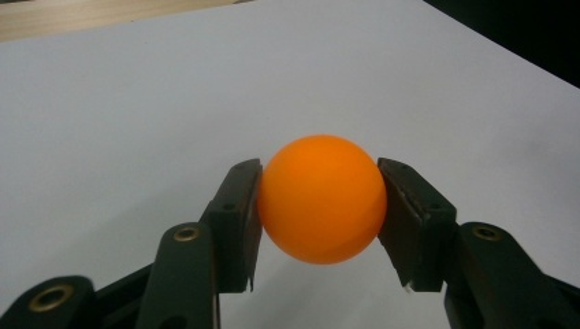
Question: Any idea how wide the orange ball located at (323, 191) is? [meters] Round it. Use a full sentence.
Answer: A gripper closing on the orange ball located at (323, 191) needs an opening of about 0.03 m.

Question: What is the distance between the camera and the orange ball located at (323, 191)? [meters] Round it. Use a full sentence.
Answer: From where the picture was taken, the orange ball located at (323, 191) is about 0.07 m away.

